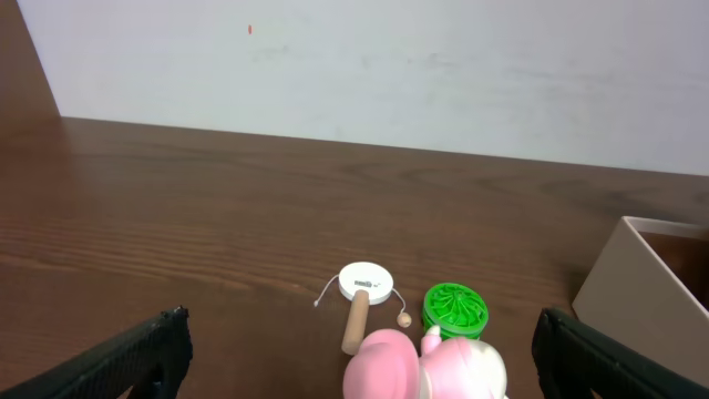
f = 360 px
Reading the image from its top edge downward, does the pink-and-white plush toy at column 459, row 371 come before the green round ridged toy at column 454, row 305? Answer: No
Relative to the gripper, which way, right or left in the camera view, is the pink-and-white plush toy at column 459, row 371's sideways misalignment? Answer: Right
